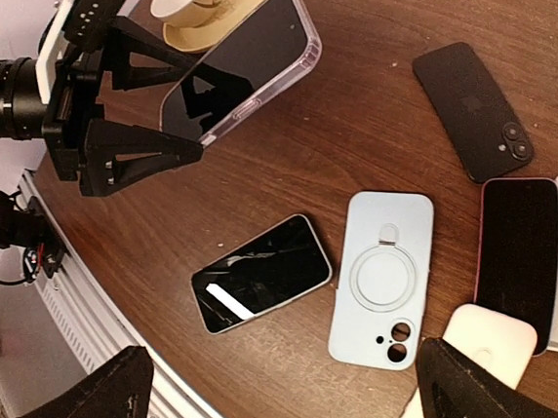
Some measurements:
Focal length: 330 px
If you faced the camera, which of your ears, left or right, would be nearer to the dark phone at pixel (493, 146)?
left

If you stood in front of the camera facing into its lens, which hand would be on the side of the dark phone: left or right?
left

